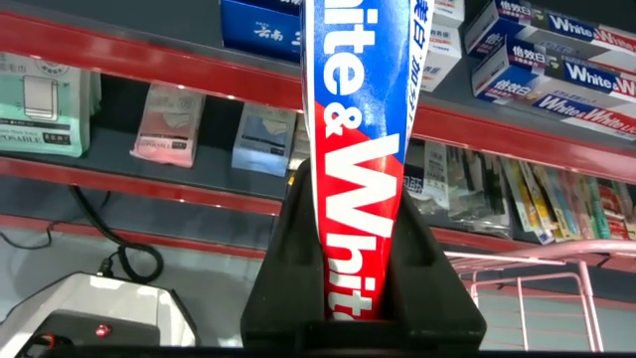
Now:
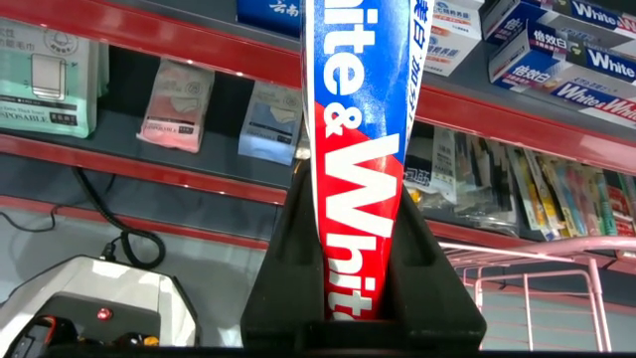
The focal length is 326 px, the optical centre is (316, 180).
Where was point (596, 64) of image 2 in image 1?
[574, 77]
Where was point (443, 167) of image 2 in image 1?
[435, 173]
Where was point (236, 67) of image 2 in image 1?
[225, 90]
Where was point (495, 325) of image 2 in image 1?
[492, 328]
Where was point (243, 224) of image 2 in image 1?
[241, 233]
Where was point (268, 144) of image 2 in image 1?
[262, 157]
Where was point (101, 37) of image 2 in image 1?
[92, 66]
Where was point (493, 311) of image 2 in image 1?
[492, 312]
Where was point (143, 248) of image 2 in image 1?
[141, 261]
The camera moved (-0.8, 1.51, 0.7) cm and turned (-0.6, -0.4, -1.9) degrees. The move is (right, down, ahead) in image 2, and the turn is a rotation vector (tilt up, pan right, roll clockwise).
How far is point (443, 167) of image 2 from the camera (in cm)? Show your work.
Match in image 1: (435, 173)
Lens distortion: small
With the camera's turn undone = (435, 173) rotated by (0.6, 0.4, 1.9) degrees = (438, 174)
Disparity in y = 174 - 167 = 7 px, too small to triangulate
Estimated depth ≈ 68.8 cm
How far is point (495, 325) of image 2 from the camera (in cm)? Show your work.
Match in image 1: (492, 328)
Lens distortion: small
With the camera's turn undone = (492, 328) rotated by (0.6, 0.4, 1.9) degrees = (489, 330)
Disparity in x = 489 - 495 = -6 px, too small to triangulate
Estimated depth ≈ 121.9 cm
